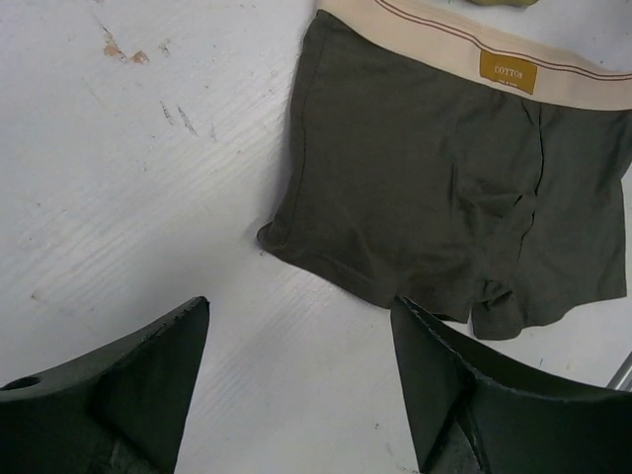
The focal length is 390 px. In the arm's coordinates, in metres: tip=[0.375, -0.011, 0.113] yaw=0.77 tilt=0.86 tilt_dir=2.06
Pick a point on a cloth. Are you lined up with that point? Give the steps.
Cloth: at (450, 193)
Where the gripper would land if lowered vertically: (257, 274)
Offset right in the image ≈ 0.143 m
Offset up in the image ≈ 0.057 m
Image right, in the arm's axes = (cos(yaw), sin(yaw)) = (cos(0.77), sin(0.77)) = (0.718, 0.696)
Image up, in the arm's axes = (-sin(yaw), cos(yaw)) = (-0.696, 0.718)
Move = offset right × image right + offset up × image up = 0.143 × (0.718, 0.696) + 0.057 × (-0.696, 0.718) = (0.063, 0.140) m
New position = tip + move = (0.375, -0.011) + (0.063, 0.140) = (0.438, 0.129) m
Distance to move = √(0.063² + 0.140²) = 0.154 m
Lined up (within 0.02 m)? 0.154 ≥ 0.02, so no
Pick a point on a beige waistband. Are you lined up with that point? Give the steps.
Beige waistband: at (418, 30)
Where the gripper would land if lowered vertically: (257, 274)
Offset right in the image ≈ 0.115 m
Offset up in the image ≈ 0.175 m
Image right, in the arm's axes = (cos(yaw), sin(yaw)) = (cos(0.77), sin(0.77)) = (0.718, 0.696)
Image up, in the arm's axes = (-sin(yaw), cos(yaw)) = (-0.696, 0.718)
Move = offset right × image right + offset up × image up = 0.115 × (0.718, 0.696) + 0.175 × (-0.696, 0.718) = (-0.039, 0.206) m
New position = tip + move = (0.375, -0.011) + (-0.039, 0.206) = (0.336, 0.195) m
Distance to move = √((-0.039)² + 0.206²) = 0.210 m
Lined up (within 0.02 m)? 0.210 ≥ 0.02, so no
